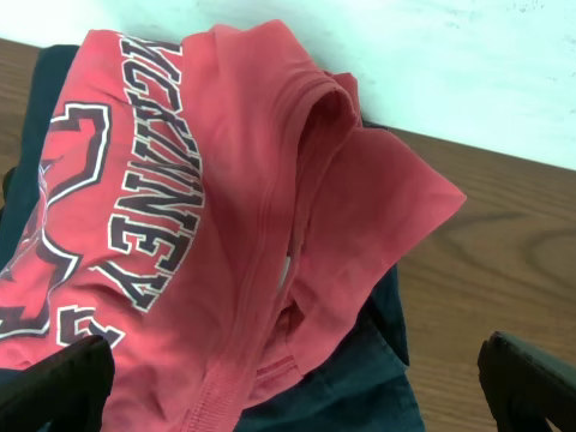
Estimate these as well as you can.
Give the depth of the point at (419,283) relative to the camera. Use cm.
Roughly 34.8 cm.
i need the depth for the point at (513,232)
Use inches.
Roughly 14.9 in.
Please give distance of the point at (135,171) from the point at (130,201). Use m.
Roughly 0.019 m.
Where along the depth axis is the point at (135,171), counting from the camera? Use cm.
Roughly 21.6 cm.
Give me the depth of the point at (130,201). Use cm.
Roughly 20.7 cm.
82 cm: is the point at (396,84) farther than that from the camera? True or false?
False.
